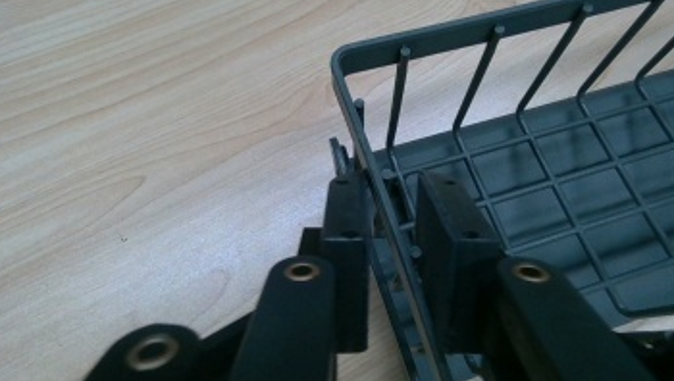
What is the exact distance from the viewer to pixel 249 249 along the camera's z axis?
195mm

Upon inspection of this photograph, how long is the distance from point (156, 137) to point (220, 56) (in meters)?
0.06

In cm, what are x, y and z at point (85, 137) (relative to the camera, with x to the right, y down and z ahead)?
(-13.0, -2.7, 21.8)

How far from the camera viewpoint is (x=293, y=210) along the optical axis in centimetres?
20.1

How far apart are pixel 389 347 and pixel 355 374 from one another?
0.02 meters

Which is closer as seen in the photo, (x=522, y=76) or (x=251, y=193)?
(x=251, y=193)

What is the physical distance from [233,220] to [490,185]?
0.12 metres

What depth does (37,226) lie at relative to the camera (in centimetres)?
20.1

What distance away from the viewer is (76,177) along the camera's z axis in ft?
0.69

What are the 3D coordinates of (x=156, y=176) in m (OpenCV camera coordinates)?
(-0.089, -0.007, 0.209)

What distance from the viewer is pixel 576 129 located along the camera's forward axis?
0.20m

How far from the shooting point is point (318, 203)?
20.2 centimetres

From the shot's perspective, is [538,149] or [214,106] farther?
[214,106]

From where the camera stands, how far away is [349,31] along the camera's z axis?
0.24m

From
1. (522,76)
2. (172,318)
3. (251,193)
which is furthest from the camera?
(522,76)

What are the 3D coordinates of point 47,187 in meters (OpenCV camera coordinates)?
(-0.142, -0.002, 0.209)

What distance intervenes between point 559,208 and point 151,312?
0.19 metres

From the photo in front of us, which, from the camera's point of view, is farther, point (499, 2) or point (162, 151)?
point (499, 2)

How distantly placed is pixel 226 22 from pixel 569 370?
0.25 meters

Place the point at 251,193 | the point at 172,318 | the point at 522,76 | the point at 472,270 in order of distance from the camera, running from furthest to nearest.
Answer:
the point at 522,76 → the point at 251,193 → the point at 172,318 → the point at 472,270

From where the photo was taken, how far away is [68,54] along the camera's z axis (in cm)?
23.8

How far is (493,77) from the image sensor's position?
0.744ft

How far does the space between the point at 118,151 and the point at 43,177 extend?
0.123 feet
